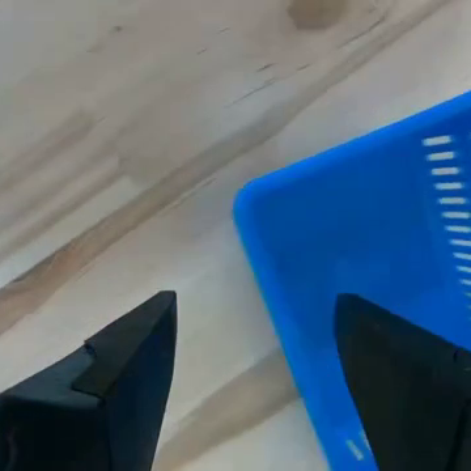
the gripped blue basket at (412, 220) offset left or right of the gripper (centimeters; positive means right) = +7.9
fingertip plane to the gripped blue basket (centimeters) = 9.7
